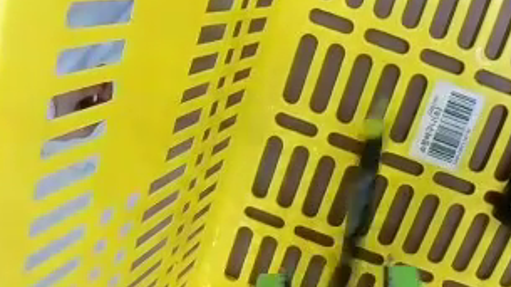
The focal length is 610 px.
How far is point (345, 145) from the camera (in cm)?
29.5
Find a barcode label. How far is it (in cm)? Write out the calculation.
Location: (453, 109)
Endpoints: (432, 162), (461, 89)
Size in pixels = sqrt((461 - 432)^2 + (162 - 89)^2) = 79 px
Actual size ≈ 3.8 cm
Depth = focal length * actual size / size in pixels = 610 * 3.8 / 79 = 29.3 cm
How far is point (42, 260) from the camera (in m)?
0.165
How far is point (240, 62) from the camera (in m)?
0.261
